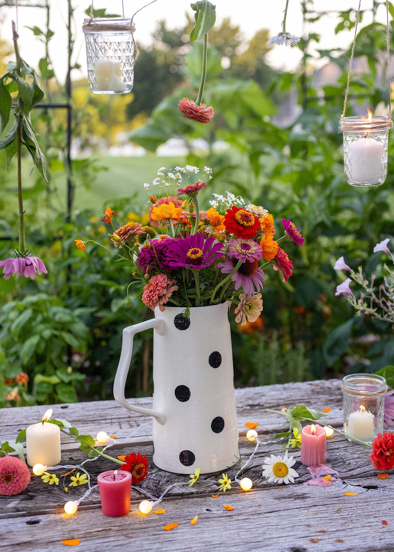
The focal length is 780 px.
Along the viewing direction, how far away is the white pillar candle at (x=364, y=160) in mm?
1024 millimetres
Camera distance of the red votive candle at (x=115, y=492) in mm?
945 millimetres
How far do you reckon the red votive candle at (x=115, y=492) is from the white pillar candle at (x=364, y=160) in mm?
528 millimetres
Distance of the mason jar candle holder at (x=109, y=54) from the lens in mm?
983 millimetres
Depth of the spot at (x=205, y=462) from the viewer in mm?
1028 millimetres
